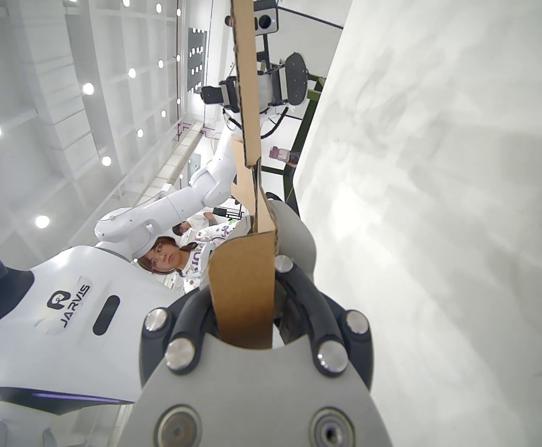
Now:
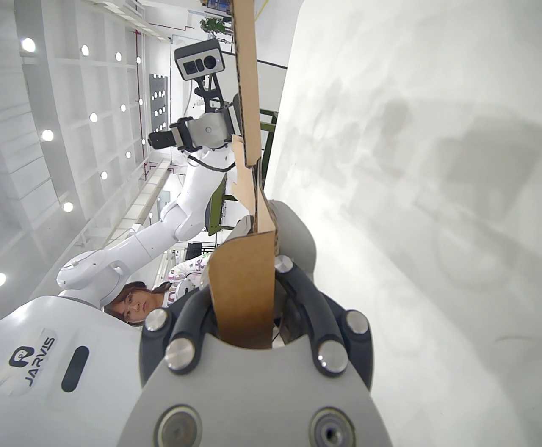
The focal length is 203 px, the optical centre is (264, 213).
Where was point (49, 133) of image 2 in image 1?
[90, 86]
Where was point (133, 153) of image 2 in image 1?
[168, 112]
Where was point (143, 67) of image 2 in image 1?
[183, 20]
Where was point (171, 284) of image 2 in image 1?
[197, 245]
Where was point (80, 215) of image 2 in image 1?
[117, 169]
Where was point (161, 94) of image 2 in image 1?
[198, 50]
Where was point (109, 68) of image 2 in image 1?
[149, 21]
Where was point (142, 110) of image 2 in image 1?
[179, 67]
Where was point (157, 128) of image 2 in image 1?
[193, 87]
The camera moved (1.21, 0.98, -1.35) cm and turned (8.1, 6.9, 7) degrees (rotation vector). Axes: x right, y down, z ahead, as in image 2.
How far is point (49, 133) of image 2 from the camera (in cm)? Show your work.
Same point in image 1: (90, 86)
Lens distortion: too large to triangulate
Estimated depth ~ 374.2 cm
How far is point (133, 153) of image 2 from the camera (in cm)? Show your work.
Same point in image 1: (168, 112)
Lens distortion: small
Corrected for the turn = (168, 112) rotated by (-8.1, -6.9, -7) degrees = (132, 154)
Shift in x = 132 - 133 = -1 px, too small to triangulate
Estimated depth ~ 634.3 cm
